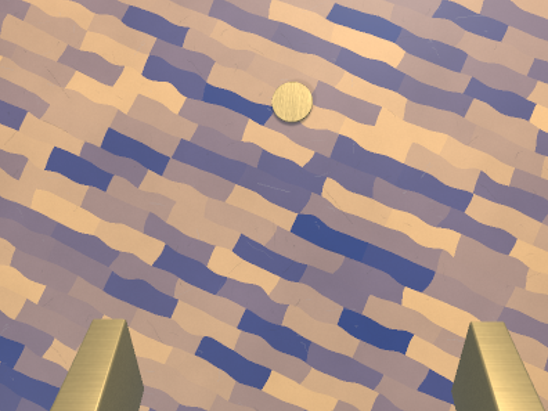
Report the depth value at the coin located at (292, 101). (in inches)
around 11.4 in
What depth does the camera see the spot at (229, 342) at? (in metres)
around 0.281 m
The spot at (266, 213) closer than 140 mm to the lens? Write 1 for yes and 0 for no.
0
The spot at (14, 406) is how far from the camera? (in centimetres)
around 28.7 cm
